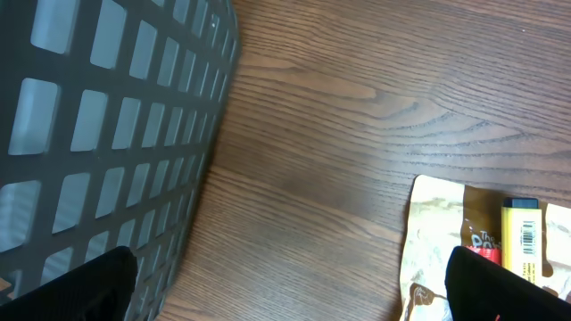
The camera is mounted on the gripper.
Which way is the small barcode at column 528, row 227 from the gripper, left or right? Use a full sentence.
Relative to my fingers, the small barcode at column 528, row 227 is on my right.

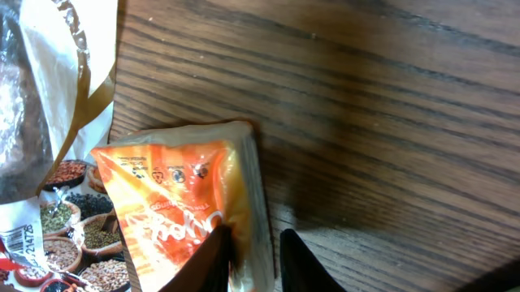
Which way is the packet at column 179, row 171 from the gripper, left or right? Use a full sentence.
Relative to my fingers, the packet at column 179, row 171 is on my left.

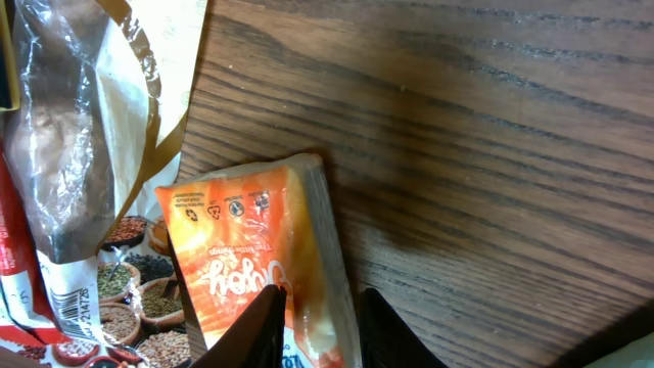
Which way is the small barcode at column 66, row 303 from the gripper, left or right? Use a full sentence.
Relative to my fingers, the small barcode at column 66, row 303 is on my left.

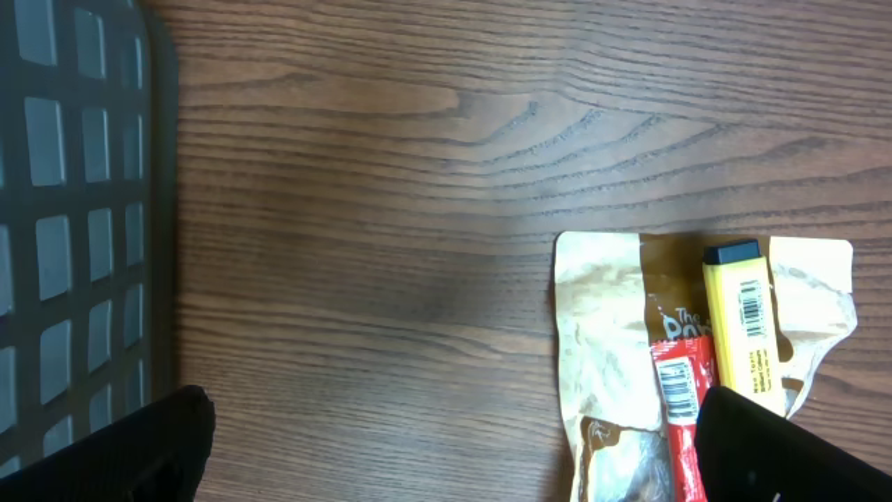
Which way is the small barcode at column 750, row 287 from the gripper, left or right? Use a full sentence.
Relative to my fingers, the small barcode at column 750, row 287 is on my right.

